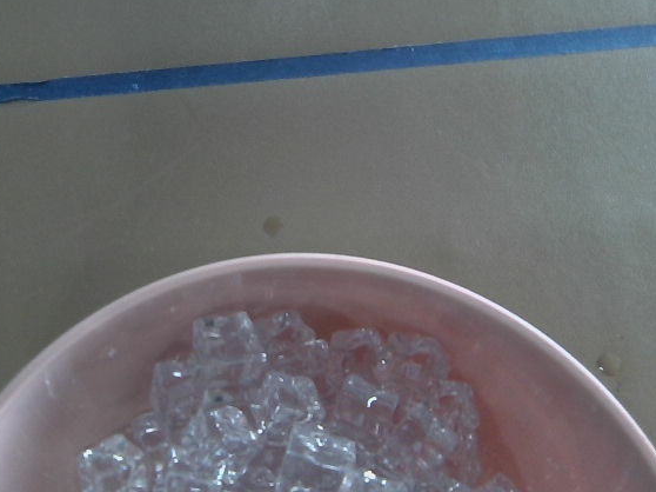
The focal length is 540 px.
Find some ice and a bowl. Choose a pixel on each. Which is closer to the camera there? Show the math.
Ice: pixel (112, 467), depth ≈ 19.2 cm
Bowl: pixel (556, 432), depth ≈ 16.4 cm
Depths: 16.4 < 19.2
Answer: bowl
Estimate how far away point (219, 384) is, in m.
0.191
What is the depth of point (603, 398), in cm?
13.5
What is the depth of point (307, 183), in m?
0.246
